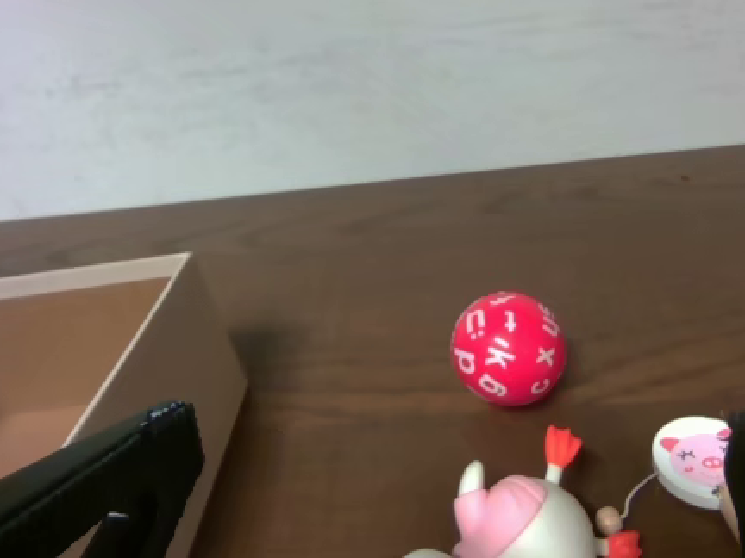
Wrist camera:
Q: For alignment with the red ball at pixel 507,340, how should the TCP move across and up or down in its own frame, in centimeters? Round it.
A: 3cm to the right and 9cm down.
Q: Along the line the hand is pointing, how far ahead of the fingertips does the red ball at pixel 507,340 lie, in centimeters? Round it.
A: 17cm.
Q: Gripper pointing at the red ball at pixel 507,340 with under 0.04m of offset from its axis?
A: Nope
